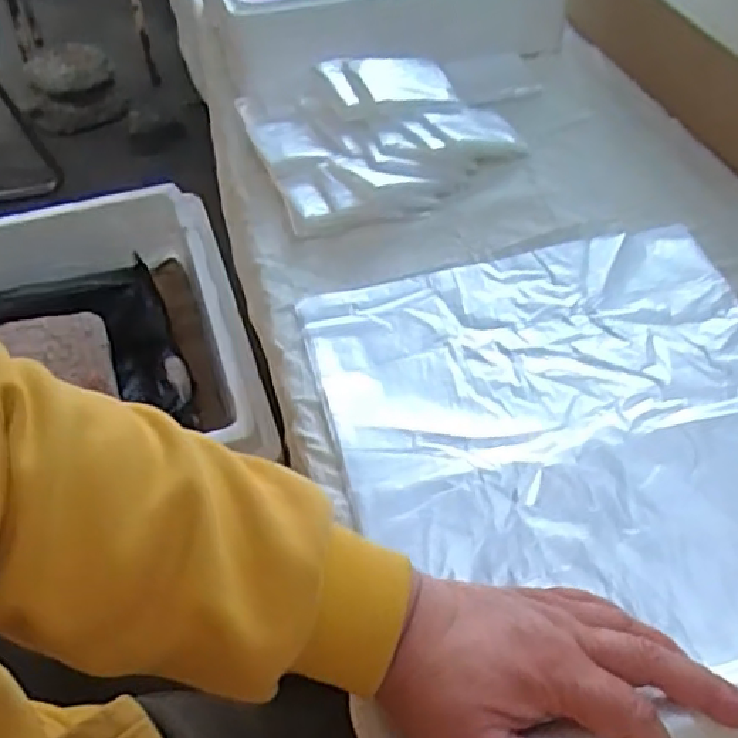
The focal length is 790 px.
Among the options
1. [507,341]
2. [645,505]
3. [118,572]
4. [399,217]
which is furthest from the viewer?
[399,217]

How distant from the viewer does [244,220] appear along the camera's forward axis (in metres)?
0.627

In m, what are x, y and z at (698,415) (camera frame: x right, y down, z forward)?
(0.207, 0.029, 0.490)

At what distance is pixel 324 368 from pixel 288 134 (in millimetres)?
246

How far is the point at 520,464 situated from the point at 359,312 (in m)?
0.162

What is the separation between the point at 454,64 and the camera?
0.764m

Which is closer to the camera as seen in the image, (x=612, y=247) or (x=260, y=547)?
(x=260, y=547)

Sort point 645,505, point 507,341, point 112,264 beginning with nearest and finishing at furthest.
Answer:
point 645,505
point 507,341
point 112,264

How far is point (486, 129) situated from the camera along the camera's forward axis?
25.48 inches

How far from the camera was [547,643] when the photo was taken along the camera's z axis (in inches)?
13.62

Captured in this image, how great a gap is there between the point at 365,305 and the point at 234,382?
0.126m

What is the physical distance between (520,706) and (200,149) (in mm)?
1357

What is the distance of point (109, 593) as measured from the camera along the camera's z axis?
1.035ft

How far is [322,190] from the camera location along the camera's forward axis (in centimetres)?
61.4

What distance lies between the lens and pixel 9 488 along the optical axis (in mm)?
311

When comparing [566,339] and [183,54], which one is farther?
[183,54]

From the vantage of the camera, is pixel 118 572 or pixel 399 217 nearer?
pixel 118 572

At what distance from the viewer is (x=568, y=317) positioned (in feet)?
1.797

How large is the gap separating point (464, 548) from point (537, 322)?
0.181 metres

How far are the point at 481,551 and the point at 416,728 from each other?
0.122 meters

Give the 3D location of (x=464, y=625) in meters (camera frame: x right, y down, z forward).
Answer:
(0.044, 0.116, 0.352)

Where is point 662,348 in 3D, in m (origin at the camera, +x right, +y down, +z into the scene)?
(0.198, -0.013, 0.528)

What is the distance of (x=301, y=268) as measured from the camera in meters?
0.591
